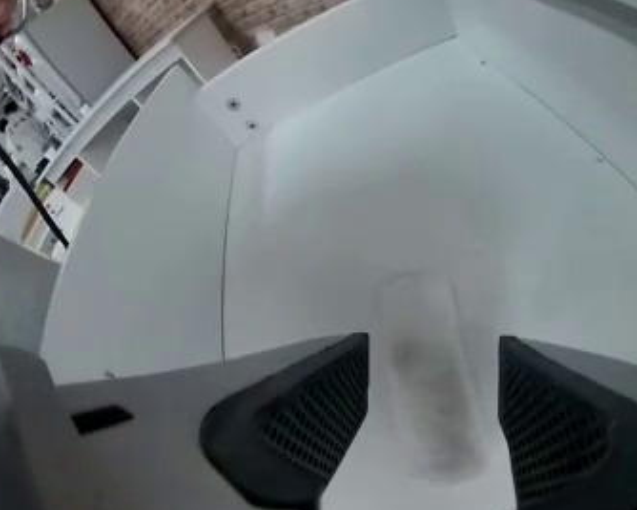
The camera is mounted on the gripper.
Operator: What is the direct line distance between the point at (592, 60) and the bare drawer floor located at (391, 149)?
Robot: 5.9 inches.
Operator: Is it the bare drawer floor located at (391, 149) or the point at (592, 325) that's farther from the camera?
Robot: The bare drawer floor located at (391, 149).
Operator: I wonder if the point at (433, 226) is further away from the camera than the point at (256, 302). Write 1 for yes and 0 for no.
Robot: 0
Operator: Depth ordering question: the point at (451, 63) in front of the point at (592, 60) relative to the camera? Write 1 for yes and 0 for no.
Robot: 0
